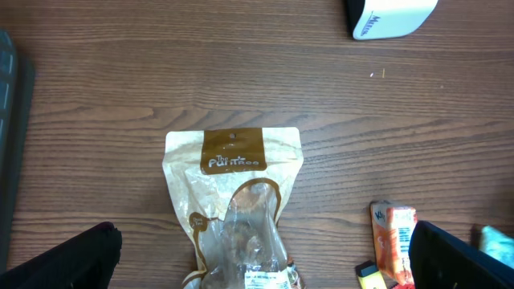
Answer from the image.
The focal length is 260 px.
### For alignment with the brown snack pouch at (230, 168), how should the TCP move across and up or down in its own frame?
1.1 in left; 2.7 in down.

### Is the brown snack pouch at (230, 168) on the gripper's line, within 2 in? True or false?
False.

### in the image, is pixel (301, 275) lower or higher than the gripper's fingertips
Lower.

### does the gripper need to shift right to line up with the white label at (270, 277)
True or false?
True.

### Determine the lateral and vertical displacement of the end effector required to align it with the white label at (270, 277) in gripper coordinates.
0.5 in right; 6.4 in down.

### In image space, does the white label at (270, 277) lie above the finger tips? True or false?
False.

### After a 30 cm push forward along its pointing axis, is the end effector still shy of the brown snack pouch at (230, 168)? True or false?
False.

